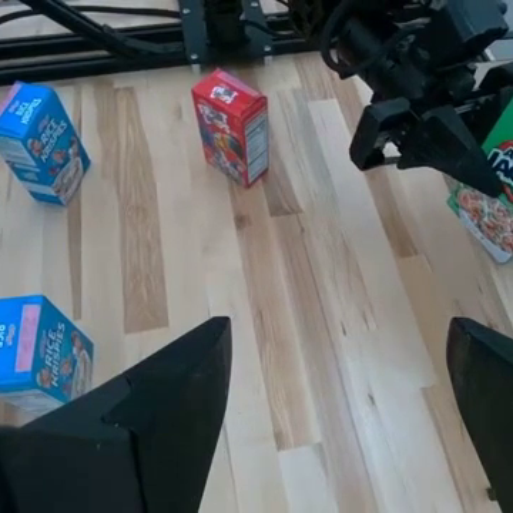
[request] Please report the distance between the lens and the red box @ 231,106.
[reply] about 48.7 cm
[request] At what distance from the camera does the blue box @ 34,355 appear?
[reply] about 35.6 cm
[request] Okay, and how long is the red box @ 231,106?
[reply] about 13.5 cm
